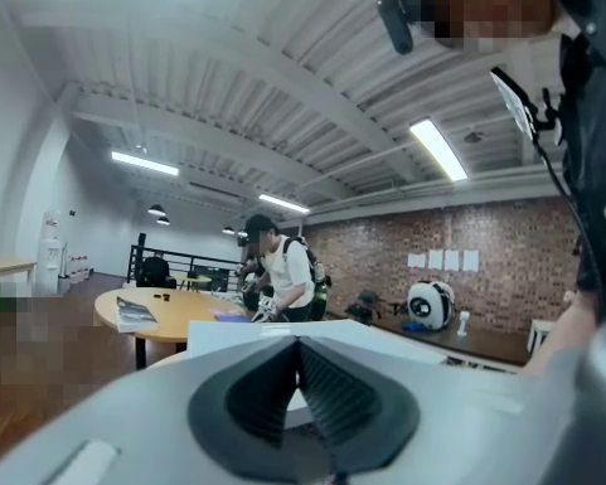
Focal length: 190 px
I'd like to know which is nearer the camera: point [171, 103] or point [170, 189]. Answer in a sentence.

The nearer to the camera, of point [171, 103] and point [170, 189], is point [171, 103].

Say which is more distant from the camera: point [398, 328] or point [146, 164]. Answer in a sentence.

Between point [398, 328] and point [146, 164], the greater distance from the camera belongs to point [146, 164].

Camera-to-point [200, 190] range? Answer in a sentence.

The distance between the lens and point [200, 190] is 4.06 m.

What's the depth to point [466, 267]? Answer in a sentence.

Relative to the camera, point [466, 267] sits at a depth of 2.27 m.

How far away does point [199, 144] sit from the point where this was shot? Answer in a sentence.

The photo places point [199, 144] at a depth of 2.29 m.

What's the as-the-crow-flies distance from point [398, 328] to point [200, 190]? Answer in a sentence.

The 3D distance between point [398, 328] and point [200, 190] comes to 4.58 m.

